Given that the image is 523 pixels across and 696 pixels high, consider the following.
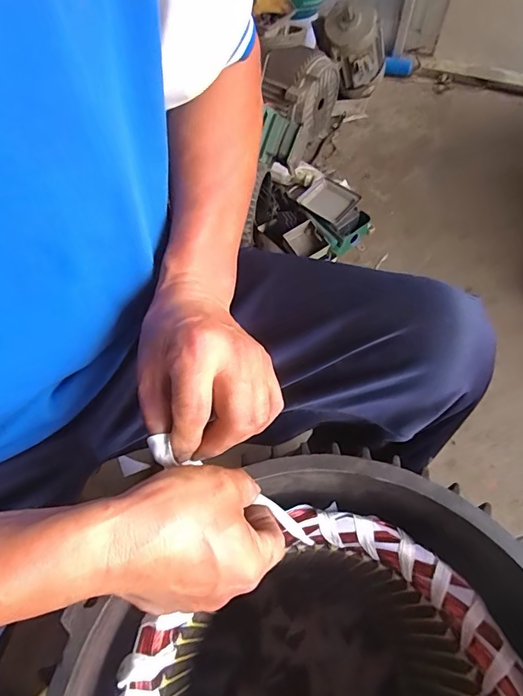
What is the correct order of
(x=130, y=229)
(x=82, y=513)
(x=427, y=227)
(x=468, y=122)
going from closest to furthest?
(x=82, y=513) < (x=130, y=229) < (x=427, y=227) < (x=468, y=122)

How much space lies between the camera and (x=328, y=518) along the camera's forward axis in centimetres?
35.8

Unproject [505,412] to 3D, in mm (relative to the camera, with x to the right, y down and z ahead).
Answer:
(459, 122, 829)

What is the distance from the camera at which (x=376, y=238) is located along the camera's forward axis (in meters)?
1.04

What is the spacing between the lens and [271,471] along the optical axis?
13.53 inches

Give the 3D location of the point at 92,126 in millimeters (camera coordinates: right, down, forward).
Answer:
(-91, -119, 236)

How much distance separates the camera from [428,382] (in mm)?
335

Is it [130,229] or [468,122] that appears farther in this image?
[468,122]

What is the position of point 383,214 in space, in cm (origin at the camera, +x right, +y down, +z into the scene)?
(30.7, -33.5, 110.5)

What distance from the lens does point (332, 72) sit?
111.1 cm

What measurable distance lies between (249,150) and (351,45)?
97.1 cm

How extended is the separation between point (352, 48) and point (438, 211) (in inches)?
18.23

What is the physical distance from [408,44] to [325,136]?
540mm

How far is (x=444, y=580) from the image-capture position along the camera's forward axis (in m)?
0.34

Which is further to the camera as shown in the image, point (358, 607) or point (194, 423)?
point (358, 607)

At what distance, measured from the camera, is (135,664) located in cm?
30.5

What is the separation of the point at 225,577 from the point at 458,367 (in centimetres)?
22.5

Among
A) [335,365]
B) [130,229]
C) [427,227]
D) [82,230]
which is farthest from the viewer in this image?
[427,227]

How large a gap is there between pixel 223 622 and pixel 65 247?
0.62 m

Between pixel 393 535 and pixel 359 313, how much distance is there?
7.14 inches

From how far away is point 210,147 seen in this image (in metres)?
0.34

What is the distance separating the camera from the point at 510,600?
1.017 ft

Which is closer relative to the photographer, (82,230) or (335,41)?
(82,230)
